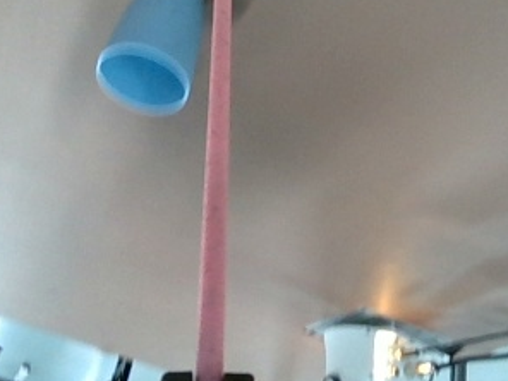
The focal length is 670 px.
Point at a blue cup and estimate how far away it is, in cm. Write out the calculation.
Position in the image: (160, 48)
Endpoints: (116, 31), (198, 49)
Size in pixels = √((198 - 116)² + (49 - 31)²) = 84 px
Real size ≈ 6.8 cm
Depth = focal length · real size / size in pixels = 670 · 6.8 / 84 = 54.2 cm
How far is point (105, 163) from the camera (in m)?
0.882
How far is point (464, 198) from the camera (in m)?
0.789
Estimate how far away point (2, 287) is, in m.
1.393
